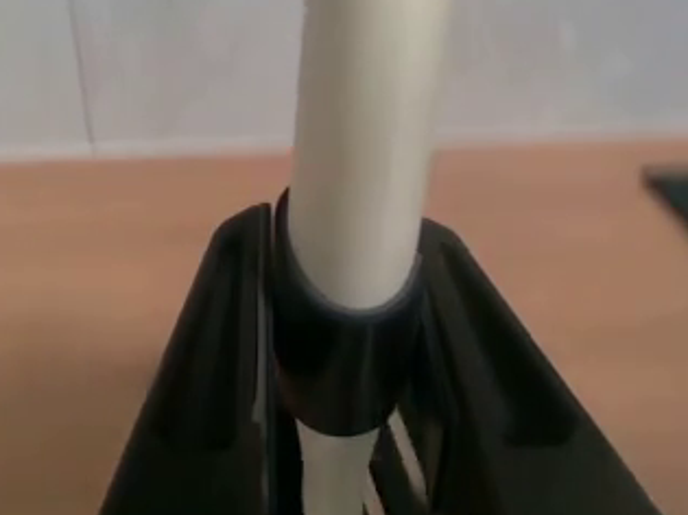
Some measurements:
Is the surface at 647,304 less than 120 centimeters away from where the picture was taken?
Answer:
Yes
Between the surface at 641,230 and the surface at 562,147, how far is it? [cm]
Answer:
12.8 centimeters
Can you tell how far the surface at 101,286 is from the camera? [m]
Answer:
0.508 meters
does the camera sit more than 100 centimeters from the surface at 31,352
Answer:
No
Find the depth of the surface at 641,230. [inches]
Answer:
26.4 inches
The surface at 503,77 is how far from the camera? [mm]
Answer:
722 millimeters
